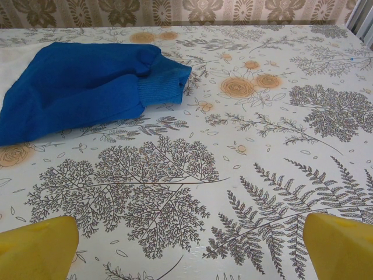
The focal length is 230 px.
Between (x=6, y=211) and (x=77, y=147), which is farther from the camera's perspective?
(x=77, y=147)

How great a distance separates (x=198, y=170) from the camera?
0.197 metres

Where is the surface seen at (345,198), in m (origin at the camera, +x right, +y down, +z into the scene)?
(0.126, 0.047, 0.180)

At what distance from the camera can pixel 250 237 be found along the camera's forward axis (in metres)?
0.161

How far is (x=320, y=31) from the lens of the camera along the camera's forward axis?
14.66 inches

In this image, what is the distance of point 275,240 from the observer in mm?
160

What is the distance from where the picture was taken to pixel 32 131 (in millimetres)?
207

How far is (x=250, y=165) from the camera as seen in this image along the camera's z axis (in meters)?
0.201

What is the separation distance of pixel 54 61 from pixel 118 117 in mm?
84

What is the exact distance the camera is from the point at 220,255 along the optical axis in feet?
0.504

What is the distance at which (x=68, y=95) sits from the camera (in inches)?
8.41

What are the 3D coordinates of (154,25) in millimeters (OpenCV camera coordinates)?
(-61, -205, 408)

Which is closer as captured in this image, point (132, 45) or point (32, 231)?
point (32, 231)

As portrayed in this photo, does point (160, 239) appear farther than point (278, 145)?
No

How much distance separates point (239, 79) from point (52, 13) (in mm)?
345

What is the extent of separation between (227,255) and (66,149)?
16.8 centimetres

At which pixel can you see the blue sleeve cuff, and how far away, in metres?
(166,79), 0.223 metres

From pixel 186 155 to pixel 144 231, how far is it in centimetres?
7.5
